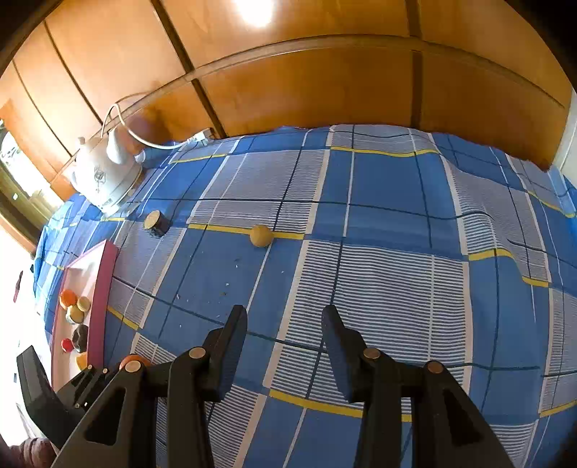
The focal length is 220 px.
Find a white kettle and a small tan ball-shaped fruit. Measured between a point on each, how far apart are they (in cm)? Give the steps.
White kettle: pixel (105, 171), depth ≈ 32.4 cm
Small tan ball-shaped fruit: pixel (261, 236), depth ≈ 22.9 cm
Gap across the image ≈ 37.6 cm
Depth gap = 32.4 - 22.9 = 9.5 cm
Distance = √(gap across the image² + depth gap²) = √(37.6² + 9.5²) = 38.8 cm
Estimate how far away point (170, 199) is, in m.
0.331
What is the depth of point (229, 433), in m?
0.142
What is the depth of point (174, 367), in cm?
6.4
